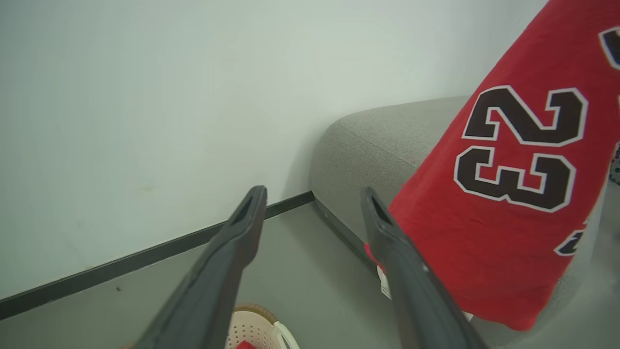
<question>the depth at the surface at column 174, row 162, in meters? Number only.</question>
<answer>0.466</answer>
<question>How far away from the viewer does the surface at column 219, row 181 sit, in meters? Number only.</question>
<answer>0.551</answer>
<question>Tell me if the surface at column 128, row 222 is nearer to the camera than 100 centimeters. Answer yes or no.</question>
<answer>yes</answer>
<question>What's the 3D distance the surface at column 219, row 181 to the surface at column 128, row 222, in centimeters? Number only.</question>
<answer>20.0</answer>
